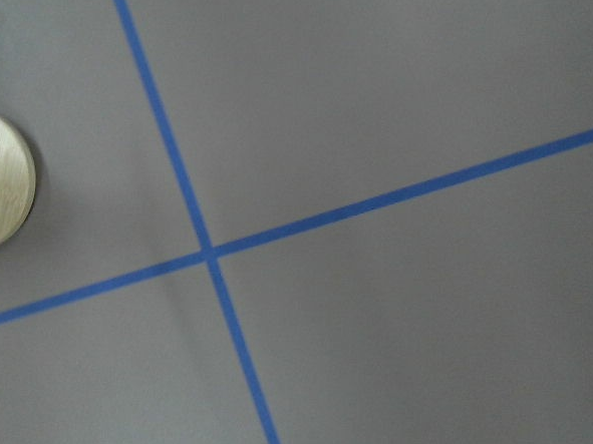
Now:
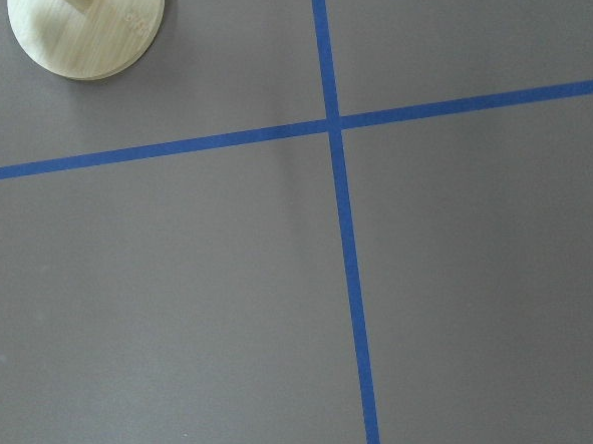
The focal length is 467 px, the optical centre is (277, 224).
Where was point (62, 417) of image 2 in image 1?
out of view
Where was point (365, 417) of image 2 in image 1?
out of view
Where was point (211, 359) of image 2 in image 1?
out of view
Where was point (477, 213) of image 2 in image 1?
[349, 313]
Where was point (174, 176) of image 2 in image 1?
[76, 323]
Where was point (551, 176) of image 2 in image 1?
[407, 270]
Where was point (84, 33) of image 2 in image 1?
out of view
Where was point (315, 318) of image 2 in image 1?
[227, 428]
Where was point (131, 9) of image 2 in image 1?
[5, 184]
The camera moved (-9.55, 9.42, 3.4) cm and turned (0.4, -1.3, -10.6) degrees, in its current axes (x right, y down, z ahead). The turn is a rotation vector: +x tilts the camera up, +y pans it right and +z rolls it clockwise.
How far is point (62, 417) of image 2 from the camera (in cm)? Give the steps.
Same point in image 1: out of view, so can't triangulate
Estimated depth ≈ 39.4 cm
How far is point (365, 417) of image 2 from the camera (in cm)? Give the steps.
Same point in image 1: out of view, so can't triangulate
Estimated depth ≈ 36.5 cm
